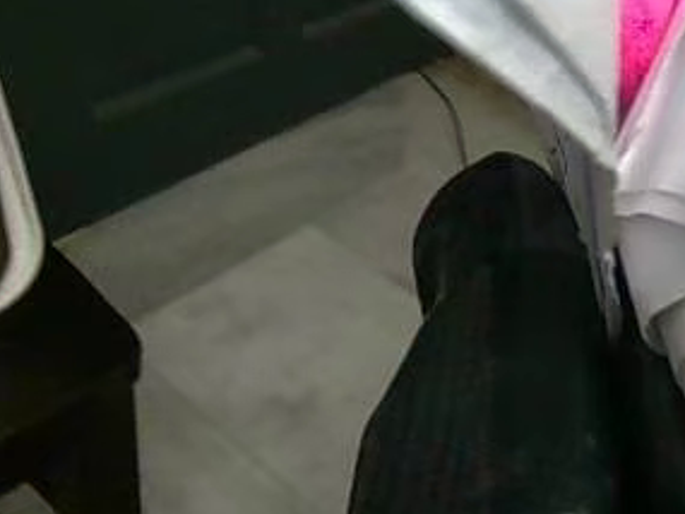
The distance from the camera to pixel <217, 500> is 95 cm.
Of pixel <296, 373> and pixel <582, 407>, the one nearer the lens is pixel <582, 407>.
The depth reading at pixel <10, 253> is 42 cm.
